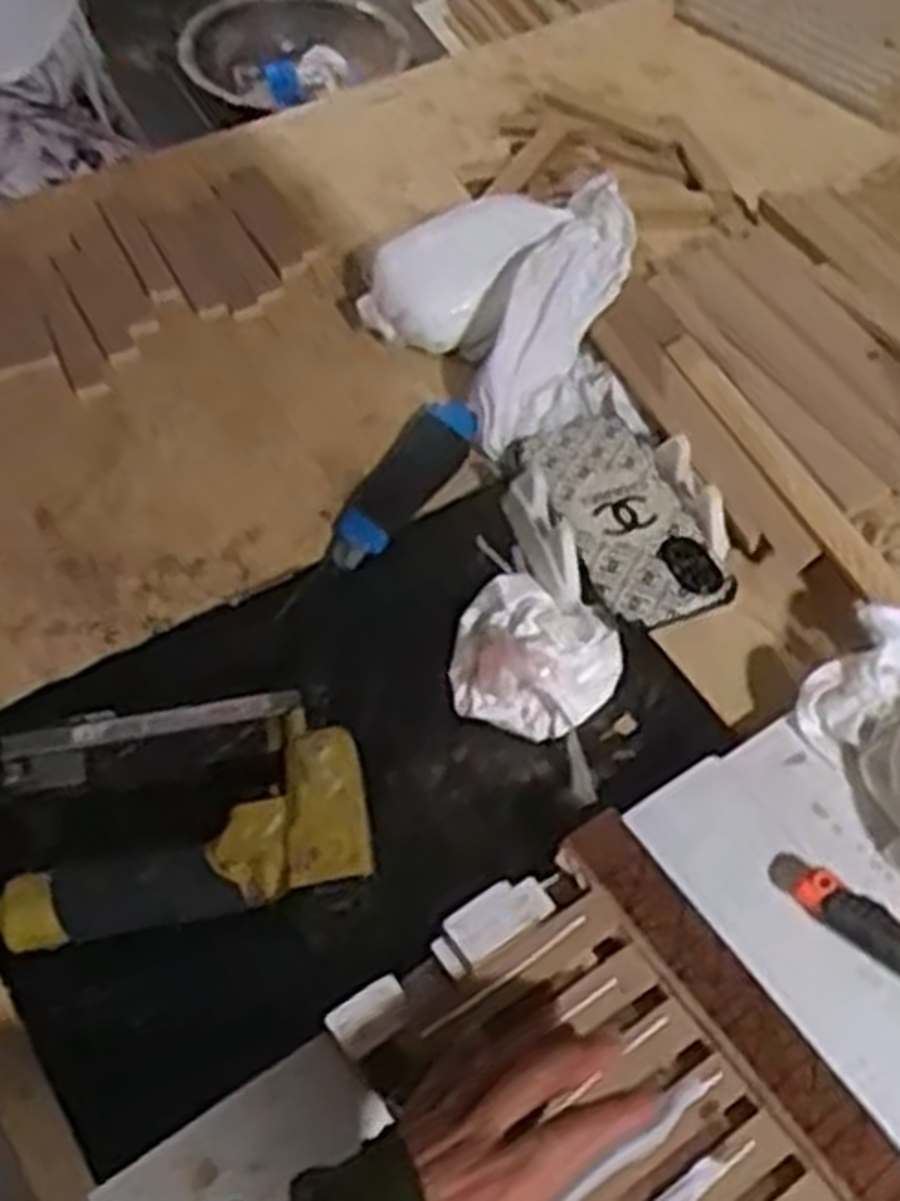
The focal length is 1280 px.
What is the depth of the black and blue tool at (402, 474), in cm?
79.7
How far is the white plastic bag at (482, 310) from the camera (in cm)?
84.4
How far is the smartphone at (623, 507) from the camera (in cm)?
76.2
